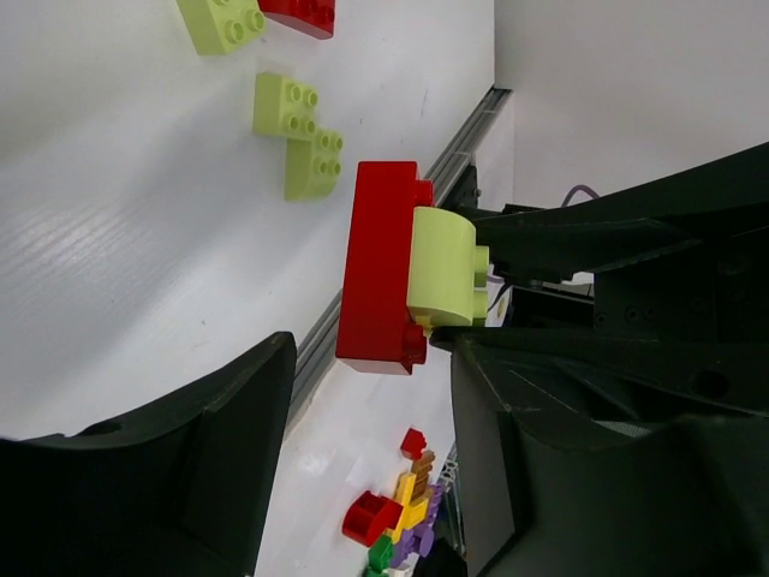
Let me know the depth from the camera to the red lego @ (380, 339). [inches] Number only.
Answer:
5.3
